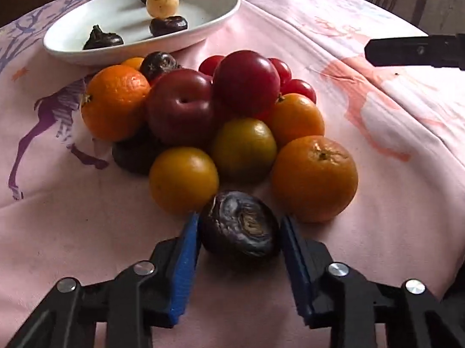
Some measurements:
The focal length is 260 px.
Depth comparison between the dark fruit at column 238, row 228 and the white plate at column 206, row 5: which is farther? It would be the white plate.
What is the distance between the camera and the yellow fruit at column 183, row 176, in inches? About 4.8 inches from the camera.
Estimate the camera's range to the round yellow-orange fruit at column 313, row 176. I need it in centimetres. It's about 11.8 centimetres away.
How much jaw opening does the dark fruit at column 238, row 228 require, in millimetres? That'd be about 38 millimetres.
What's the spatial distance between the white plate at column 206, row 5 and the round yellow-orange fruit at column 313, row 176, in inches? Best guess: 12.5 inches.
